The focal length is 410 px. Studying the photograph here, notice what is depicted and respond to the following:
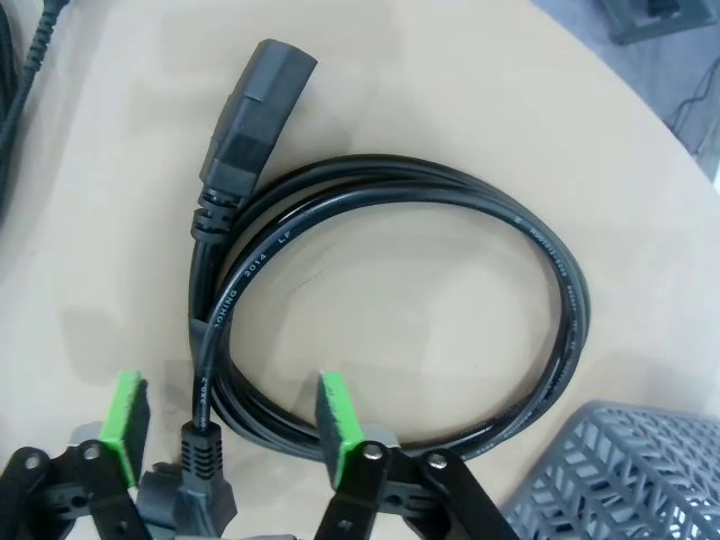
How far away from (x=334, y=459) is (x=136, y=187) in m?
0.110

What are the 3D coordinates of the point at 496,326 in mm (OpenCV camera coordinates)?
(52, 16, 143)

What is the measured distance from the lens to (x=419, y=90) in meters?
0.123

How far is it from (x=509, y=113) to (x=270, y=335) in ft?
0.380

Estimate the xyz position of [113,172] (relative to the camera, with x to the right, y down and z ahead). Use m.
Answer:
(-0.085, -0.039, 0.124)

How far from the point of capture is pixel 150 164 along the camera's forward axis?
0.125 m

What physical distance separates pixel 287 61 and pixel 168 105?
1.97 inches

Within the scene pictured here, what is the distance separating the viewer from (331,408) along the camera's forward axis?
120mm

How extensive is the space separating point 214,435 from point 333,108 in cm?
11.9

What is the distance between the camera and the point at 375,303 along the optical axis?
150 millimetres

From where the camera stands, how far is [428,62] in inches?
4.71

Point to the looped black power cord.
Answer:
(540, 259)

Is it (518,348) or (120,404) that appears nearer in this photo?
(120,404)

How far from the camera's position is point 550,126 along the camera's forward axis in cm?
11.7

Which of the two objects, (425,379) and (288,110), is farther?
(425,379)

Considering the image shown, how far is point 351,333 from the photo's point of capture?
0.509 feet

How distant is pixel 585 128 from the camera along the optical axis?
0.375 ft
